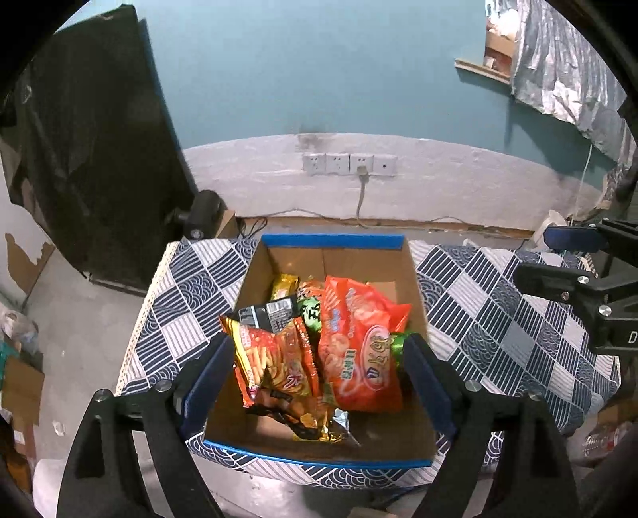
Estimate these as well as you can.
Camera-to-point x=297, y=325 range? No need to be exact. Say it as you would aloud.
Twenty-four centimetres.
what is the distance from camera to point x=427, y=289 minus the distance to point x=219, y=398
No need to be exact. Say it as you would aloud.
Sixteen centimetres.
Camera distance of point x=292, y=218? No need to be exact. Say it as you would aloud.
One hundred six centimetres.
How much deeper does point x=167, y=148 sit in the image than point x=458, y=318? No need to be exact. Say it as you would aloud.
Thirty-seven centimetres.
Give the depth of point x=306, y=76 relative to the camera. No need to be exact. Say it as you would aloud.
Fifty-eight centimetres.
